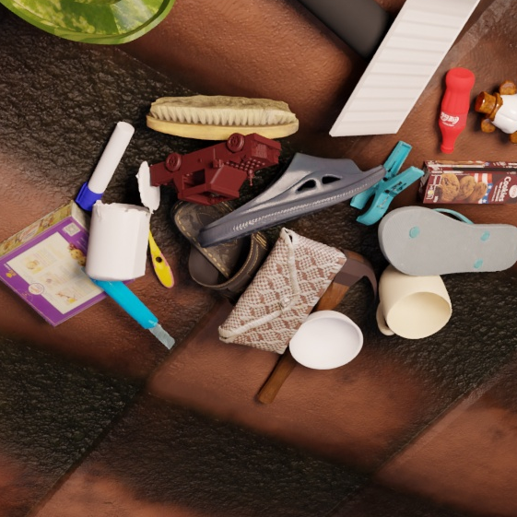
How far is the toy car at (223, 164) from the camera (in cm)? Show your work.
Opposite edges: (152, 185), (280, 144)
True span parallel to the image plane ≈ 17.0 cm
Apparent span = √((280 - 152)² + (185 - 144)²) = 134 px
Focal length ≈ 850 px
Distance from the camera = focal length × true span / apparent span = 850 × 17.0 / 134 = 107.8 cm
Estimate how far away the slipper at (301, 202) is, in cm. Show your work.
Opposite edges: (198, 238), (385, 171)
True span parallel to the image plane ≈ 26.5 cm
Apparent span = √((385 - 198)² + (238 - 171)²) = 199 px
Distance from the camera = focal length × true span / apparent span = 850 × 26.5 / 199 = 113.2 cm
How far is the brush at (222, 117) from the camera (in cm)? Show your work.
Opposite edges: (146, 117), (297, 118)
True span parallel to the image plane ≈ 19.1 cm
Apparent span = √((297 - 146)² + (118 - 117)²) = 151 px
Distance from the camera = focal length × true span / apparent span = 850 × 19.1 / 151 = 107.5 cm
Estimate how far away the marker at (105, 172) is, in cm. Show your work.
Opposite edges: (129, 123), (81, 209)
True span parallel to the image plane ≈ 12.9 cm
Apparent span = √((129 - 81)² + (209 - 123)²) = 98 px
Distance from the camera = focal length × true span / apparent span = 850 × 12.9 / 98 = 111.9 cm
